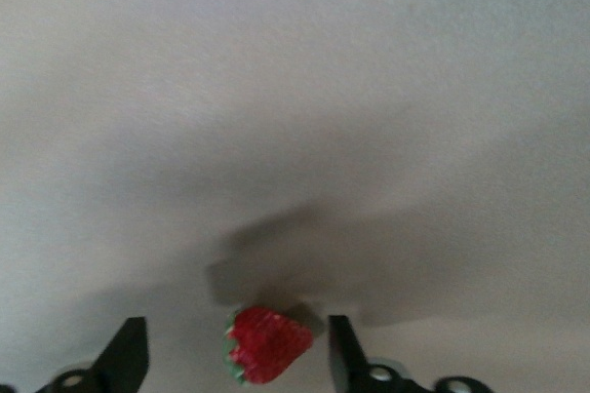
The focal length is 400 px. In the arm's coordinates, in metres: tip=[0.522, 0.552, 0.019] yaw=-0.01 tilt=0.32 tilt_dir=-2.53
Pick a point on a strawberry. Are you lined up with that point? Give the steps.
Strawberry: pixel (268, 344)
Where the gripper would land: (239, 327)
Offset right in the picture ≈ 0.012 m
Offset up in the picture ≈ -0.004 m
Picture right, in the arm's axes = (cos(yaw), sin(yaw)) = (cos(-0.01), sin(-0.01)) = (1.000, -0.010)
Picture up, in the arm's axes = (-sin(yaw), cos(yaw)) = (0.010, 1.000)
Move = offset right × picture right + offset up × picture up = 0.012 × (1.000, -0.010) + (-0.004) × (0.010, 1.000) = (0.012, -0.004) m
Goal = tip + move = (0.522, 0.552) + (0.012, -0.004) = (0.534, 0.548) m
Length of the move = √(0.012² + (-0.004)²) = 0.013 m
Lined up (within 0.02 m)? 0.013 < 0.02, so yes
